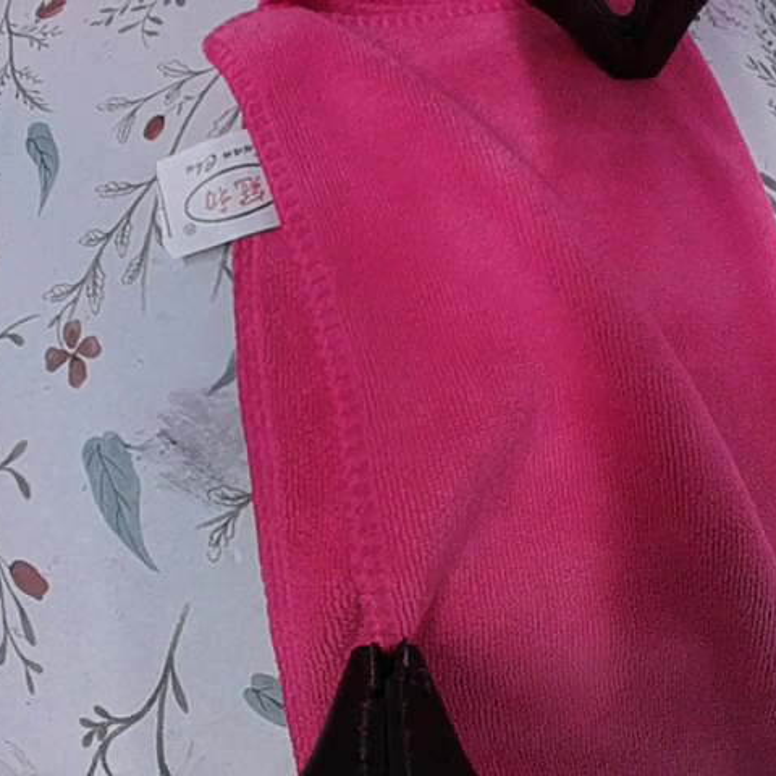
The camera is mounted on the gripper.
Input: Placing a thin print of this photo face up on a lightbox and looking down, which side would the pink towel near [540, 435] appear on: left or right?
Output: right
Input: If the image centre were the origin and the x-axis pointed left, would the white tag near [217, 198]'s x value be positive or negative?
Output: positive
